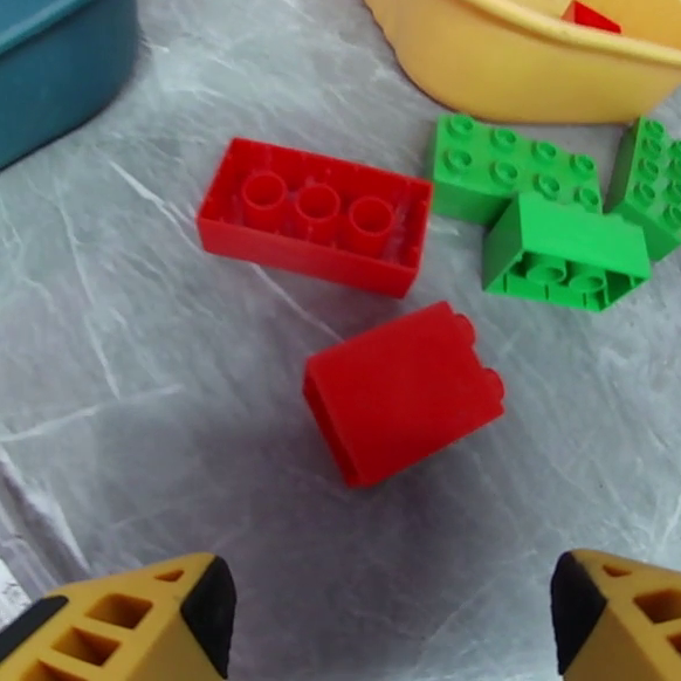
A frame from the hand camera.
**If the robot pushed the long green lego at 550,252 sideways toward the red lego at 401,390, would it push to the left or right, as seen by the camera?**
left

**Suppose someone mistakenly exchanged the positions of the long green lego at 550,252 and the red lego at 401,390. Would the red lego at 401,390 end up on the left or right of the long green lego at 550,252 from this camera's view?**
right

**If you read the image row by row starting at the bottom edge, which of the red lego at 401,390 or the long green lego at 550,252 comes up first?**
the red lego

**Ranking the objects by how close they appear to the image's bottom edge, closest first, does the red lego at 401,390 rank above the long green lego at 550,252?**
yes

